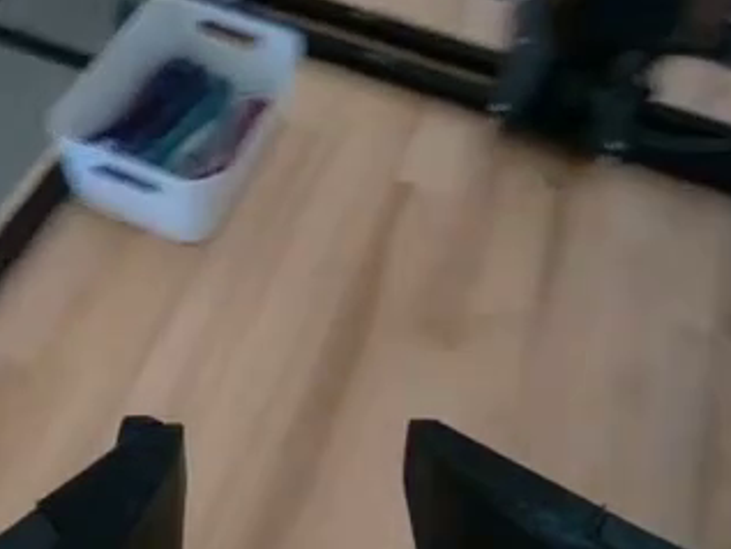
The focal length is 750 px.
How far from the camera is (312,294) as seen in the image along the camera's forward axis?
591 millimetres

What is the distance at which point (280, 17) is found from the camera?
30.21 inches

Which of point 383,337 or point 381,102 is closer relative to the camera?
point 383,337

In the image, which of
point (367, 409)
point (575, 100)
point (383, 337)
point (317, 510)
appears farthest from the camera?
point (575, 100)

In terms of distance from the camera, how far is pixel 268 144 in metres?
0.679

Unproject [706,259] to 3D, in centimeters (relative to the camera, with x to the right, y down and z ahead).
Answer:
(28.6, -1.1, 69.3)

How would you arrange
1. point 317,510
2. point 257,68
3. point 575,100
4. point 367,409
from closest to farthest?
1. point 317,510
2. point 367,409
3. point 257,68
4. point 575,100

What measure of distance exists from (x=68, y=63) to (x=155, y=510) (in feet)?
6.850

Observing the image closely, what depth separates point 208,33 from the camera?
664 millimetres

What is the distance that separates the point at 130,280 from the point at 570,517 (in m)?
0.529

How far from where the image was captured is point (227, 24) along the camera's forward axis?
0.657m

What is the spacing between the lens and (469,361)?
1.915ft

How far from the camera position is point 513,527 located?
76 mm

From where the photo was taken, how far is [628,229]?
69.7 centimetres

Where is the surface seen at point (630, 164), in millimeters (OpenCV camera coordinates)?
(240, -99, 748)

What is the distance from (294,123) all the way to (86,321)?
278 millimetres

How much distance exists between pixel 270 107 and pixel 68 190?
18.3cm

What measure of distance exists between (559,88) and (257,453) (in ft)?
1.435

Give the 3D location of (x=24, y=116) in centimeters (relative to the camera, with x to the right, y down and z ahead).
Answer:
(-85.2, -39.9, 178.4)

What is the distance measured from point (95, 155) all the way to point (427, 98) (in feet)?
1.136

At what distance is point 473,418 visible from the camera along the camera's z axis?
0.556 metres

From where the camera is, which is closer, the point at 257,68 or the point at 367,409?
the point at 367,409
